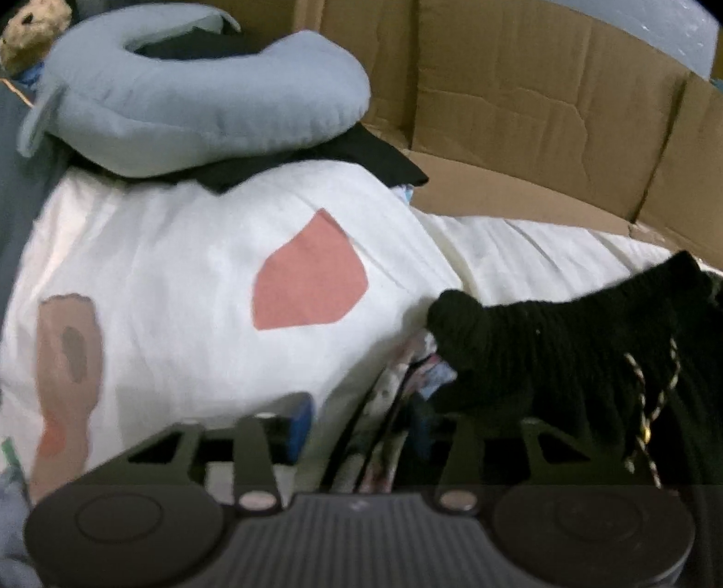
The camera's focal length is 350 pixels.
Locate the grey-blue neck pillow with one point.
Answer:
(200, 100)
